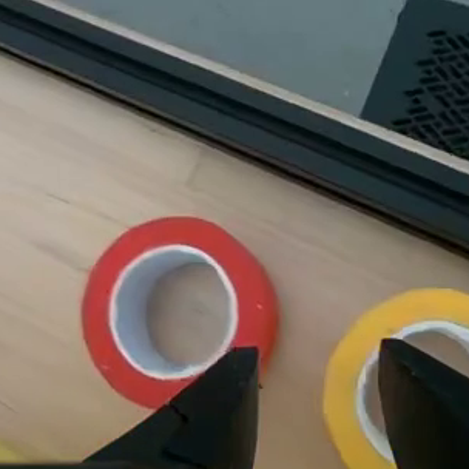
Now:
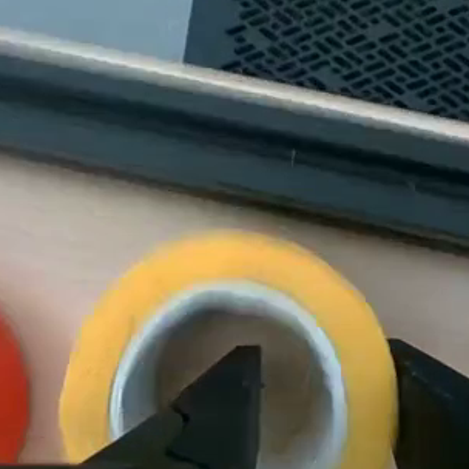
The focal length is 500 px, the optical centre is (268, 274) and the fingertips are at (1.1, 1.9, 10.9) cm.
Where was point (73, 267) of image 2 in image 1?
[328, 268]
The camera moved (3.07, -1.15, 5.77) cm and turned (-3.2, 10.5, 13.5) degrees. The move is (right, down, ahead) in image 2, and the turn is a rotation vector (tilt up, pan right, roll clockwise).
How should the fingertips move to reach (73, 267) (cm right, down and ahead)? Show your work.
In image 1: (328, 268)
Lens distortion: small
With the camera's turn undone = (328, 268) rotated by (3.2, -10.5, -13.5) degrees = (231, 237)
Shift in x = 231 - 73 = 158 px
Pixels from centre = 231 - 268 = -37 px
Depth = (focal length * move right - pixels from centre * move ahead) / shift = (500 * 3.07 - (-37) * 5.77) / 158 = (1535 - (-213.49)) / 158 = 1748.49 / 158 = 11.1 cm
Right of the camera = (x - centre x) * depth / focal length = (73 - 268) * 11.1 / 500 = -4.3 cm
Down from the camera = (y - centre y) * depth / focal length = (267 - 274) * 11.1 / 500 = -0.2 cm
From the fingertips = (right, down, depth) - fingertips = (-4.3, -0.2, 11.1) - (1.1, 1.9, 10.9) = (-5.4, -2.1, 0.2) cm
Between the fingers? no
